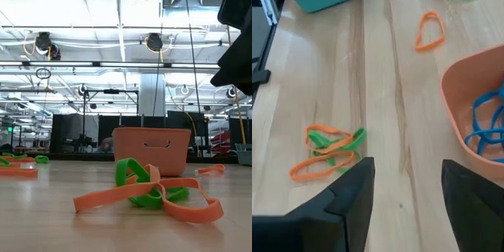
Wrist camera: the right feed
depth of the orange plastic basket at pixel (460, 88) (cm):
23.1
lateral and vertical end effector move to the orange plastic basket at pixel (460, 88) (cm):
right 5.9, up 0.9
